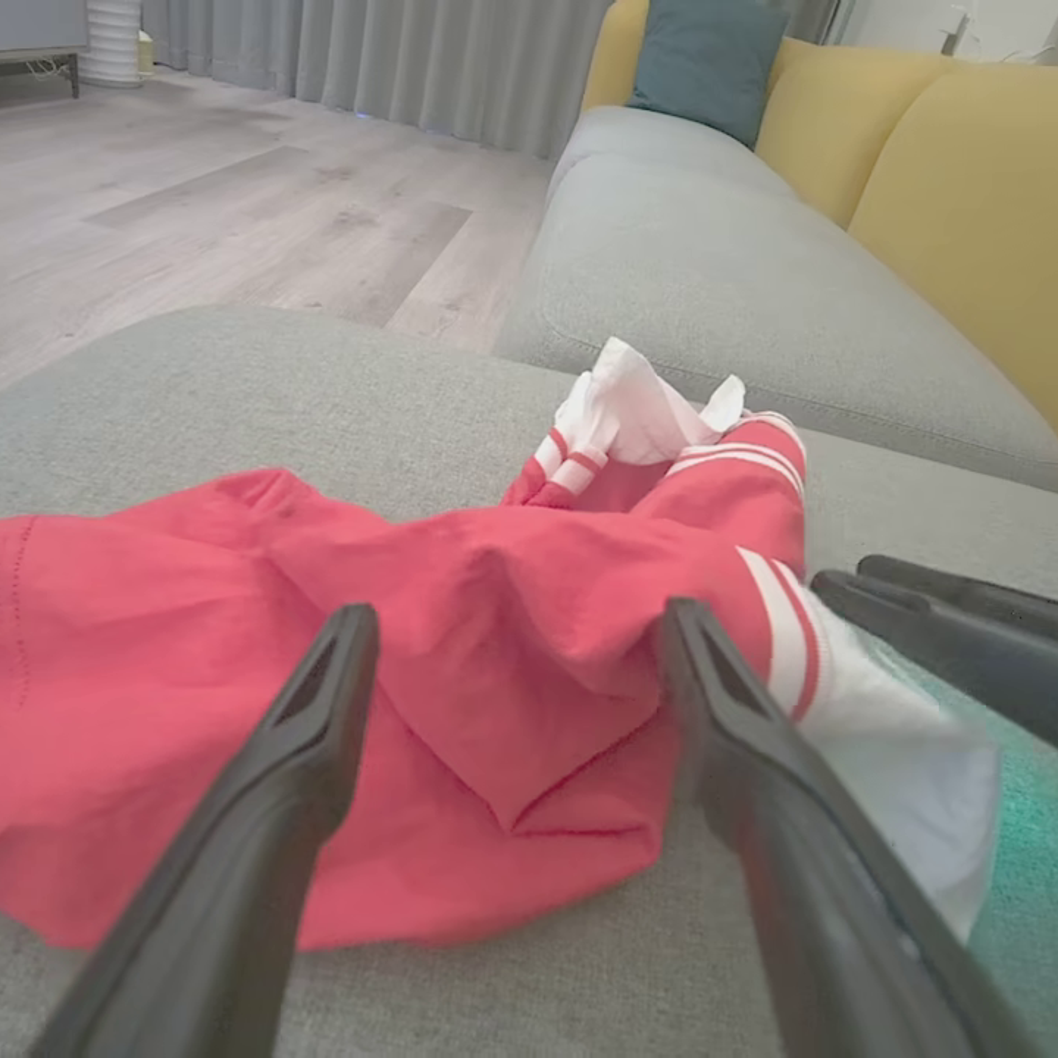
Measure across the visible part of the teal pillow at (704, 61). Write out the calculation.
Real size ≈ 42.7 cm
Edges: (642, 45), (767, 78)
Size in pixels = √((767 − 642)² + (78 − 45)²) = 129 px
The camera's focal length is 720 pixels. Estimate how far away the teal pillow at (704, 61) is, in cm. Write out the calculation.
Distance = focal length × real size ÷ size in pixels = 720 × 42.7 ÷ 129 = 238.3 cm
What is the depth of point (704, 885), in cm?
19.9
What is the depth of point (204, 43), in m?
3.23
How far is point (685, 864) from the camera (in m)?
0.20
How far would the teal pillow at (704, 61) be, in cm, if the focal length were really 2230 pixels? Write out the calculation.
Distance = focal length × real size ÷ size in pixels = 2230 × 42.7 ÷ 129 = 738.1 cm
